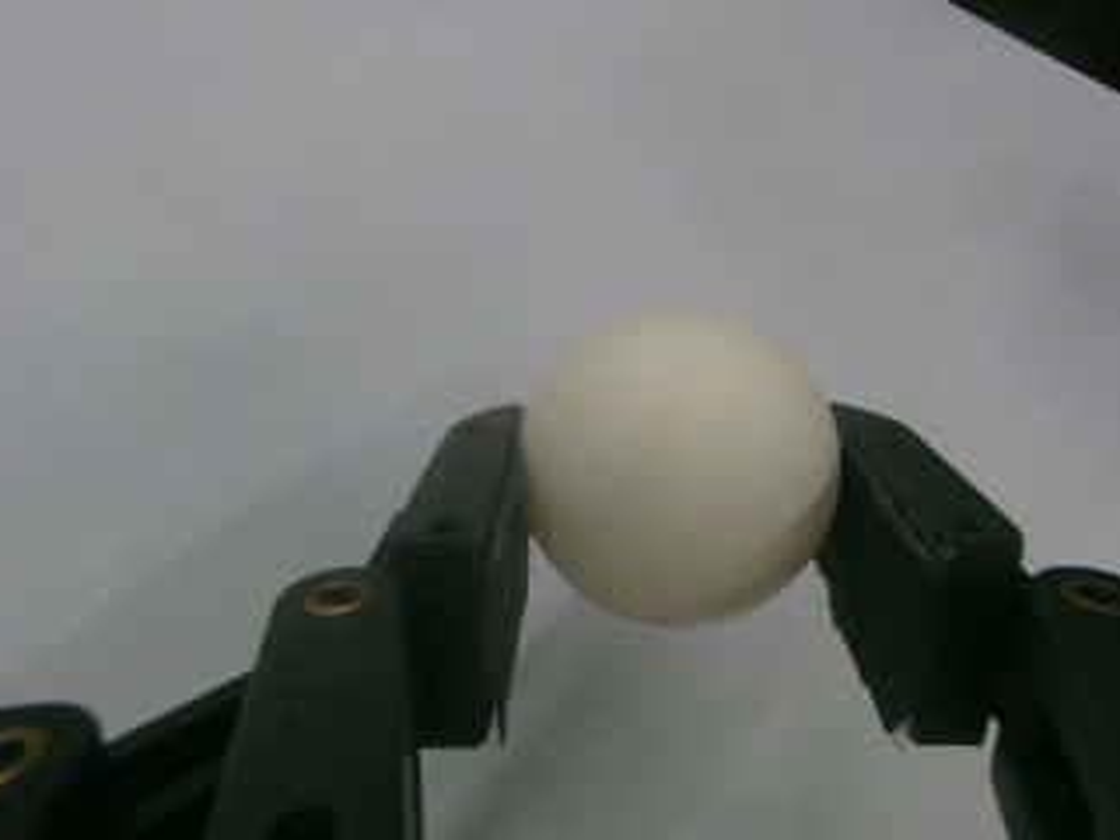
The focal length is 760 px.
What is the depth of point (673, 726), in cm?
13.8
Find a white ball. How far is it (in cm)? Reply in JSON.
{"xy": [677, 428], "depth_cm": 6.9}
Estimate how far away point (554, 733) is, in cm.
13.3
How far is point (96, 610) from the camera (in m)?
0.13
